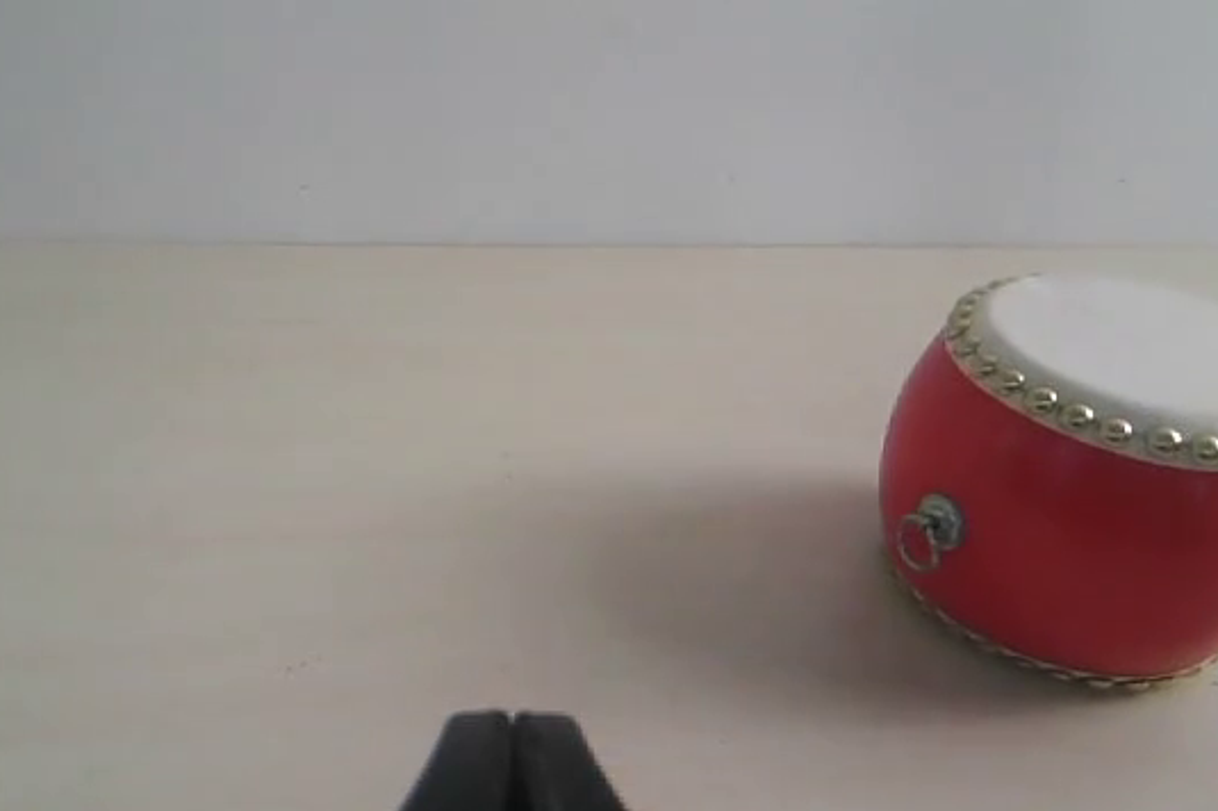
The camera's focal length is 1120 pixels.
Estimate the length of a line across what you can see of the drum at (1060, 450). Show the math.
Real size: about 13.7 cm
Edges: (1060, 276), (1060, 675)
Apparent size = 675 - 276 = 399 px
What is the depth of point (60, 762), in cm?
32.7
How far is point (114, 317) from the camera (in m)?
0.560
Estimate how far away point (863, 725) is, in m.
0.354
